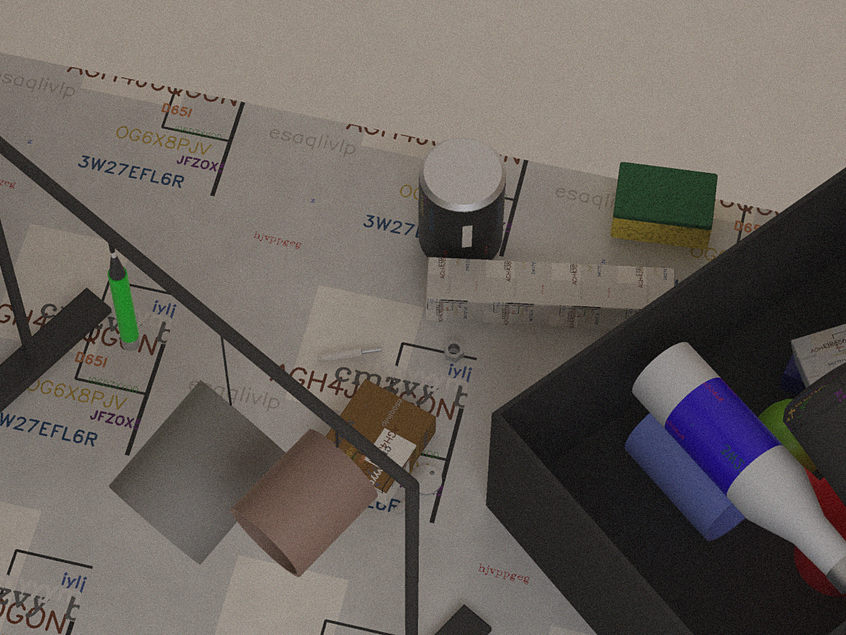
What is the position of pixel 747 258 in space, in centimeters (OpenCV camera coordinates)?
(26.5, -4.8, 208.4)

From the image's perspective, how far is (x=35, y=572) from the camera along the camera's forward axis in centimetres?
209.6

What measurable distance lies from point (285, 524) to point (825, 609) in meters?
0.544

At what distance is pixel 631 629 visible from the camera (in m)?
1.991

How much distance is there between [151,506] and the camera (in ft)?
6.120

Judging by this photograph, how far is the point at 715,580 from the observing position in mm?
2093

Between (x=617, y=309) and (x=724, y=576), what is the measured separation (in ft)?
0.813

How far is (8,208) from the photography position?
7.432 feet

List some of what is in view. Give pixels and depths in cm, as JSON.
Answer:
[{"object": "sponge", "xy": [664, 205], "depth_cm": 222.3}, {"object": "plug", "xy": [347, 353], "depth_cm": 218.8}]

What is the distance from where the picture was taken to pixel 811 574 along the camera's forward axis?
2074 millimetres

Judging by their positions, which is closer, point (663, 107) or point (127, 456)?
point (127, 456)

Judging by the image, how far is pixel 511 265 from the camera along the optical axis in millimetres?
2195

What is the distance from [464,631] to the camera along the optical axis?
2.060m

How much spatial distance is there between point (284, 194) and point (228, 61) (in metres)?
0.952

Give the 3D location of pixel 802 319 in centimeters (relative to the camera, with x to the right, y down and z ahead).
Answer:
(32.9, 0.2, 221.1)

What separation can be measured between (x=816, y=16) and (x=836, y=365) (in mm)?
1221

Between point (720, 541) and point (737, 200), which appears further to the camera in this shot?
point (737, 200)

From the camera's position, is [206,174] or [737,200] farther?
[737,200]
